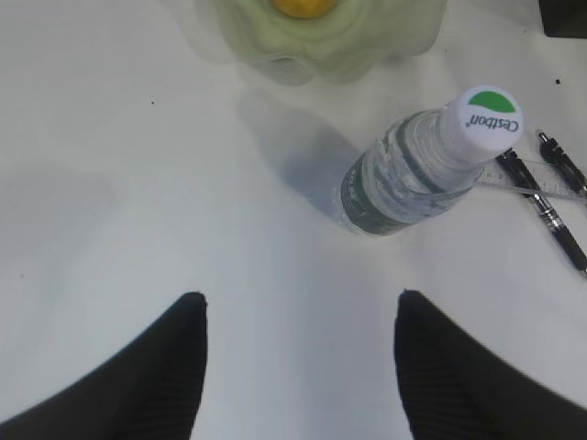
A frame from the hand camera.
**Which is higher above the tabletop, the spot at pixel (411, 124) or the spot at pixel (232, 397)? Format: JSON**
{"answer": "spot at pixel (411, 124)"}

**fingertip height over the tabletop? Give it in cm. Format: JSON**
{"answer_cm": 22}

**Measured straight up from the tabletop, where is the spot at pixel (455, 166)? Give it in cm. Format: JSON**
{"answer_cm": 15}

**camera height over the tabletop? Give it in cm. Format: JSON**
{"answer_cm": 35}

